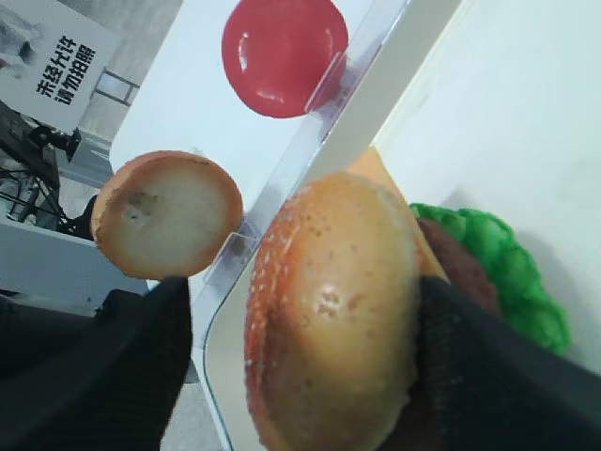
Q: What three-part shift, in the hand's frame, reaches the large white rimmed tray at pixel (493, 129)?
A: To get to the large white rimmed tray at pixel (493, 129): 8.9 cm right, 2.5 cm up and 10.8 cm forward.
